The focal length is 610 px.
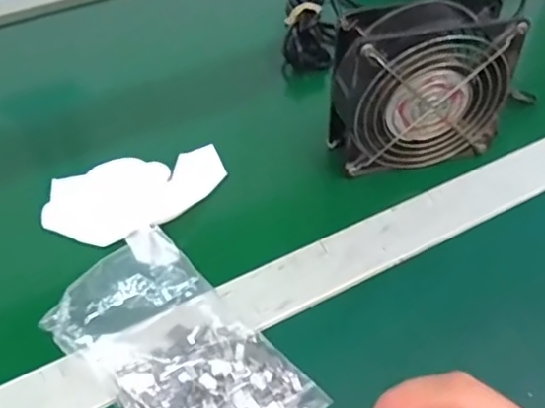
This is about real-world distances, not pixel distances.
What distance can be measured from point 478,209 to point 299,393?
0.19 metres

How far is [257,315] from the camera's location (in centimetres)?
36.8

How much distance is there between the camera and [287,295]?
14.91 inches

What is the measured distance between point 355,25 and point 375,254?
15.4 centimetres

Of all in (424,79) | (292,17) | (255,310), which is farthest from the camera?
(292,17)

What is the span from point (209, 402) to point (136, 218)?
151 millimetres

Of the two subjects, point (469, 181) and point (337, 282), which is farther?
point (469, 181)

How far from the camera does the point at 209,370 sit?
13.13 inches

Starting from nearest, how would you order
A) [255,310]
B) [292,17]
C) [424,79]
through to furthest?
[255,310] < [424,79] < [292,17]

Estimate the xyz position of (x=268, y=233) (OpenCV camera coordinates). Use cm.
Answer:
(-0.8, 5.1, 106.3)

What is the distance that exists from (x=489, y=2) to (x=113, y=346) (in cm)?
33.6

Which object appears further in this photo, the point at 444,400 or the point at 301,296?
the point at 301,296

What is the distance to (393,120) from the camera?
42.8 centimetres

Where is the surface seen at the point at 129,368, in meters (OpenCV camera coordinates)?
(-0.080, 0.092, 0.342)

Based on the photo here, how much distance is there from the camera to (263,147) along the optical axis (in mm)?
1021

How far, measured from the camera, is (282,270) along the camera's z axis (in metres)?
0.39

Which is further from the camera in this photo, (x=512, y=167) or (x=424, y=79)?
(x=512, y=167)

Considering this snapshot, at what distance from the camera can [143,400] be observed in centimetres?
32.3

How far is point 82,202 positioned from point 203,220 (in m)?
0.62

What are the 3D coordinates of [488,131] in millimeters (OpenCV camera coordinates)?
(165, -55, 461)

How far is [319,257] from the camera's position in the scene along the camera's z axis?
0.40 meters

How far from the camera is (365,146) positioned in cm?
44.0

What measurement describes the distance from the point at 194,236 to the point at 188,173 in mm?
610
